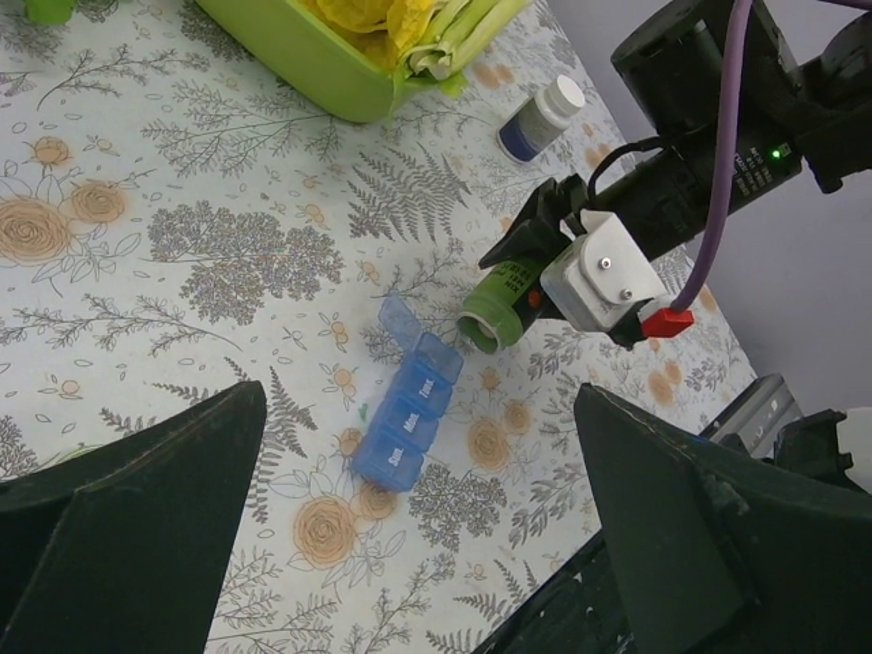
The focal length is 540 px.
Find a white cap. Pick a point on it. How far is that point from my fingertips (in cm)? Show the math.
Where the fingertips would meet: at (420, 396), depth ≈ 14.9 cm
White cap: at (567, 94), depth ≈ 51.7 cm
Ahead = object depth - fingertip depth = 51.7 - 14.9 = 36.8 cm
Right of the fingertips ≈ 14.0 cm
Down from the fingertips ≈ -24.9 cm
Total distance = √(ahead² + right² + down²) = √(36.8² + 14.0² + (-24.9)²) = 46.6 cm
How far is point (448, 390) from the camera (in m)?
0.380
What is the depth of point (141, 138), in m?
0.347
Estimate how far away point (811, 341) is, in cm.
69.5
